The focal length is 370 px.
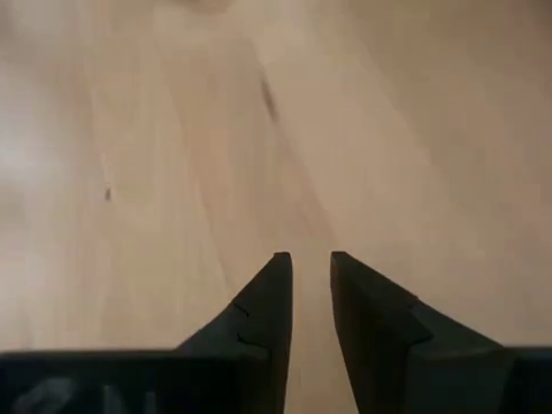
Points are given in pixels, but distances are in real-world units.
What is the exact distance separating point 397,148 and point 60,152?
5.96 inches

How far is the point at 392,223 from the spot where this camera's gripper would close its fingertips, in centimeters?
3.6

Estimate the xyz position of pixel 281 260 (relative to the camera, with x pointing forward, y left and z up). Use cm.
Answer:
(9.8, -0.1, -1.4)

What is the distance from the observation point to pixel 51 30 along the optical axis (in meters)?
0.206

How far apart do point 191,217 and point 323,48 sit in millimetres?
89

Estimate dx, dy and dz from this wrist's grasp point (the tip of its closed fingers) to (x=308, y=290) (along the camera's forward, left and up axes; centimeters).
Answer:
(1.9, 0.1, -1.0)

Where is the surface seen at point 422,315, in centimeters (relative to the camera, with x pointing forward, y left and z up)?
(6.8, -2.7, -2.0)

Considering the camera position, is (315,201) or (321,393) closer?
(321,393)

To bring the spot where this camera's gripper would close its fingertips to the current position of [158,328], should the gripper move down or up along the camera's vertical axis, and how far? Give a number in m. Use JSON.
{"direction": "down", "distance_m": 0.026}

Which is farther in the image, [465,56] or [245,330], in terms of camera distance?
[465,56]

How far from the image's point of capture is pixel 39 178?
0.175 m

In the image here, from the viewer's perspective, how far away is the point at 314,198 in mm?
137

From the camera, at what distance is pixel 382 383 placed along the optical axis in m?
0.071

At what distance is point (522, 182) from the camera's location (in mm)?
121

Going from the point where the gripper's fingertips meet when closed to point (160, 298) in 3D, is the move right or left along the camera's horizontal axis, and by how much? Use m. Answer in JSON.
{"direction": "left", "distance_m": 0.055}

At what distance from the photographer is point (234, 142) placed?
15.4 centimetres

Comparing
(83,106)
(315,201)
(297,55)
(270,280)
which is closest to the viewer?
(270,280)

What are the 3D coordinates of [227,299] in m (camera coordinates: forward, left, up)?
(0.134, 0.017, -0.033)

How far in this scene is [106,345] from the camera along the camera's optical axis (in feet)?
0.461

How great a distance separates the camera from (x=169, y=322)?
137mm

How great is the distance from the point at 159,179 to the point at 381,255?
0.094 m

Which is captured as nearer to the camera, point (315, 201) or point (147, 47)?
point (315, 201)

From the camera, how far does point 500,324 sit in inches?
4.33

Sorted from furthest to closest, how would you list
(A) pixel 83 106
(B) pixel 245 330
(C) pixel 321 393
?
(A) pixel 83 106 → (C) pixel 321 393 → (B) pixel 245 330

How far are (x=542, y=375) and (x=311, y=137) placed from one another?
4.71 inches

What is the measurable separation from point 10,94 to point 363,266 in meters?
0.206

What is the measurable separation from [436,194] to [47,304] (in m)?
0.156
